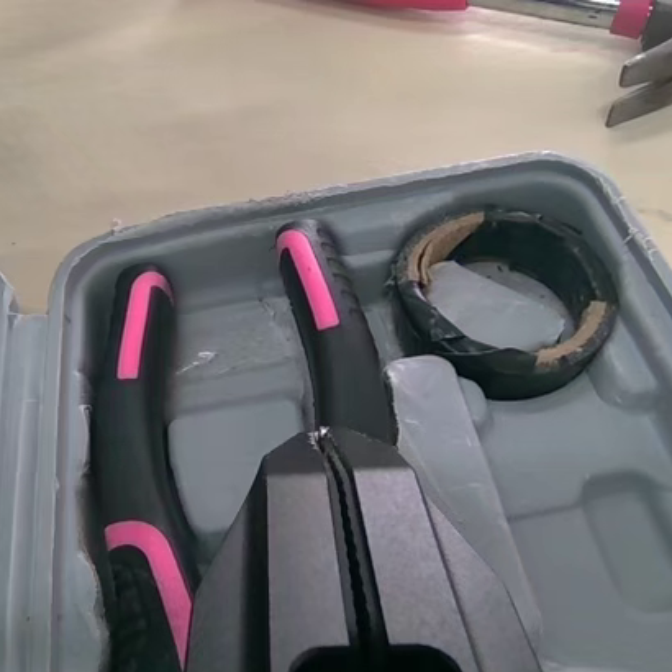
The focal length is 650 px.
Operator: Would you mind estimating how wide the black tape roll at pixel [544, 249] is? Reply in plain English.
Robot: The black tape roll at pixel [544, 249]: about 4.4 cm.
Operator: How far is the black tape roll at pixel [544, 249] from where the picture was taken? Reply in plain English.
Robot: The black tape roll at pixel [544, 249] sits about 13.7 cm away.
